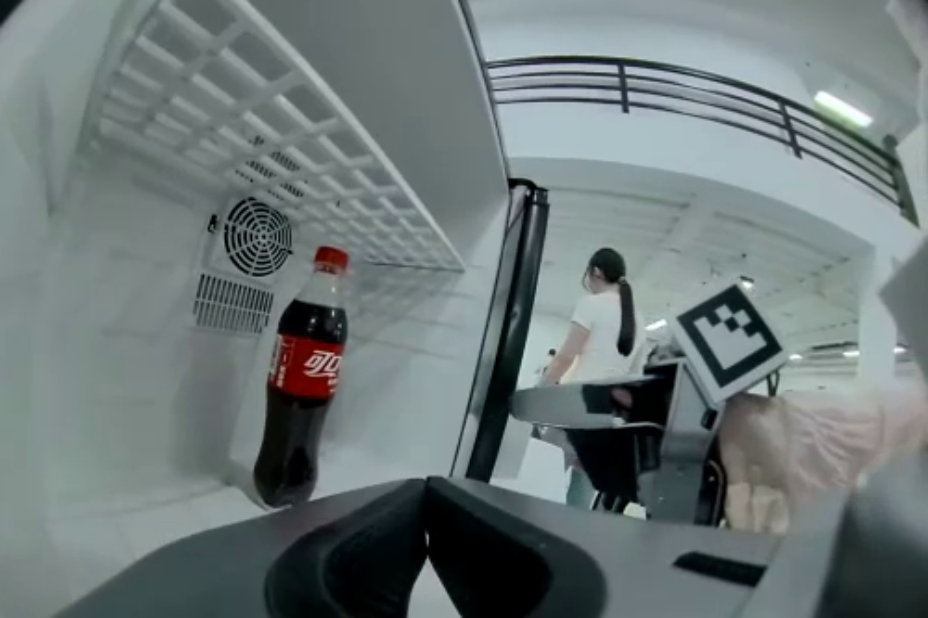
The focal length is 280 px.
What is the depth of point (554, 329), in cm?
542.5
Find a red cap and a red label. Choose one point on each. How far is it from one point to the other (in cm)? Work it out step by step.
Red cap: pixel (327, 257), depth ≈ 23.2 cm
Red label: pixel (307, 366), depth ≈ 21.9 cm
Difference across the image ≈ 9.6 cm
Depth difference = 23.2 - 21.9 = 1.3 cm
Straight-line distance = √(difference across the image² + depth difference²) = √(9.6² + 1.3²) = 9.7 cm
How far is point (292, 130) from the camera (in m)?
0.132
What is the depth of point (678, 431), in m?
0.119
